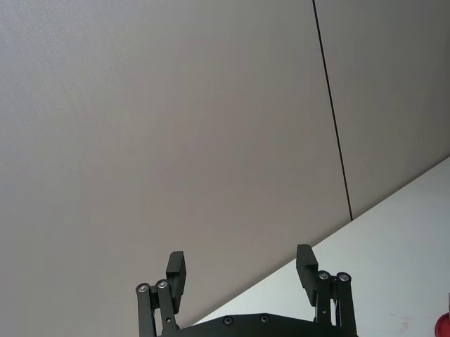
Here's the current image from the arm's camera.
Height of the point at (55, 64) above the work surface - 30.3 centimetres
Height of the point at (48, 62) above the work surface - 30.5 centimetres
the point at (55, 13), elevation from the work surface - 35.0 centimetres
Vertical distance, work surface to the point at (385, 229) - 0.0 centimetres
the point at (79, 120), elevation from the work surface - 24.1 centimetres
